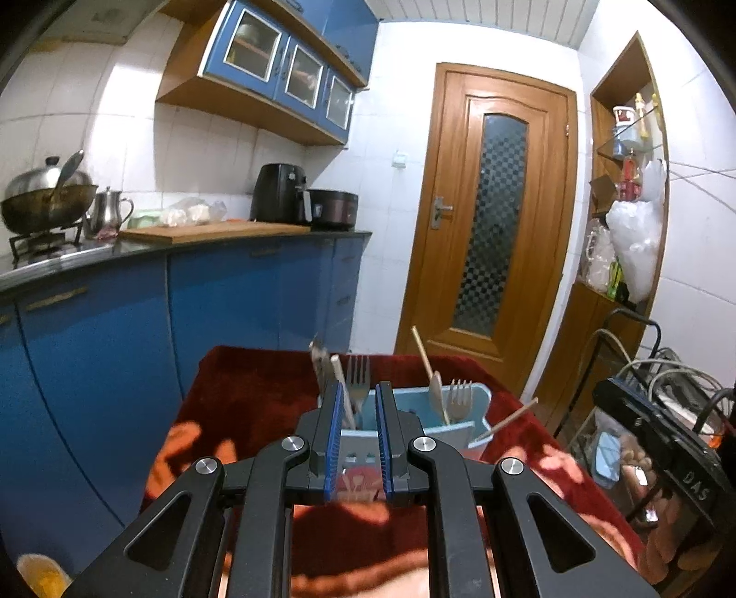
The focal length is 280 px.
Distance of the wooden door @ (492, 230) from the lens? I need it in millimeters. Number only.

1377

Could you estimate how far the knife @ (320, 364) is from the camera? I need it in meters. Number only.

0.262

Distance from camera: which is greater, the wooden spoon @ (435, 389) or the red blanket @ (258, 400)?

red blanket

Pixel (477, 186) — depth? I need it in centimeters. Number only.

133.7

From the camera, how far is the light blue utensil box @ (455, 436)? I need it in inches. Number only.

9.6

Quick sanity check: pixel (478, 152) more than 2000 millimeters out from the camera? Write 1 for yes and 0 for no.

0

